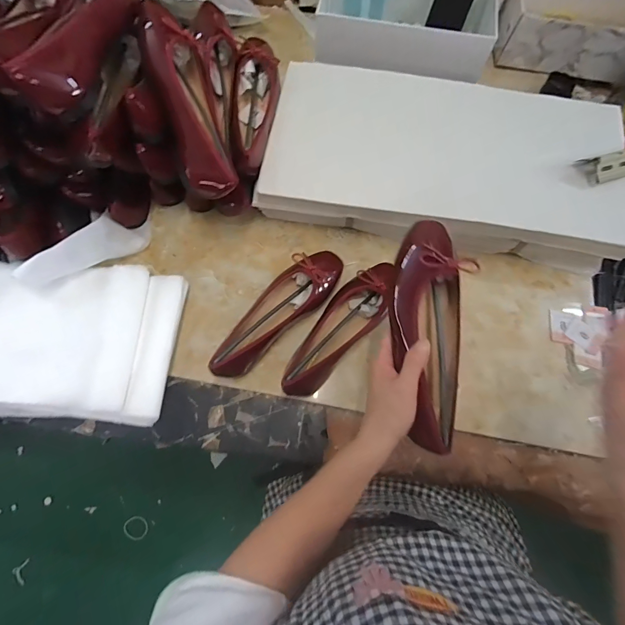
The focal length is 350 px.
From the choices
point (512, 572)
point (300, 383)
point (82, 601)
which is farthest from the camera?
point (82, 601)

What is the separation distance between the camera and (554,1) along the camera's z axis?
683mm

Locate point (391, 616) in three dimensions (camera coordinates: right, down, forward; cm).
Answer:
(5.0, 19.1, 22.1)

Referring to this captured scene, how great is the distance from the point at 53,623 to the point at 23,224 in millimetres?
1170

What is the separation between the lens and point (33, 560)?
1.054 meters

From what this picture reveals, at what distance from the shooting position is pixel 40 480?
111.4 cm

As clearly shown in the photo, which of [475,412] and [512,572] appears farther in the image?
[475,412]

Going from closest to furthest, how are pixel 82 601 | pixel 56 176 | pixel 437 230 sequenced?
pixel 437 230
pixel 56 176
pixel 82 601

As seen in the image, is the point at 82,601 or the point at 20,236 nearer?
the point at 20,236

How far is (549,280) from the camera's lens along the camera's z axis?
1.831 ft

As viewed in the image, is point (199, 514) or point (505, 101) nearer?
point (505, 101)

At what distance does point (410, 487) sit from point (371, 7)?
0.834 m

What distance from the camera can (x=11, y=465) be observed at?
1.132 metres

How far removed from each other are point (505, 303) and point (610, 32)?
550 millimetres

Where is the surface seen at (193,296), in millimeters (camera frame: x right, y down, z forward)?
(-179, -24, 530)

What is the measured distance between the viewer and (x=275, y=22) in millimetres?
725

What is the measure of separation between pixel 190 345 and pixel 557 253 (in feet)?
1.920

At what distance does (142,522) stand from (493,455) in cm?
106.4

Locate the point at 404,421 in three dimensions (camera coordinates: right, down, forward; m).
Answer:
(0.091, 0.107, 0.348)

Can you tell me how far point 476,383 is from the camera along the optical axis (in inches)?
20.02

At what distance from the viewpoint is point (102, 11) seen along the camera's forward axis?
40.1cm

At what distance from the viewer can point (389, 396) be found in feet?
1.167

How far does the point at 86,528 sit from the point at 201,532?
343mm
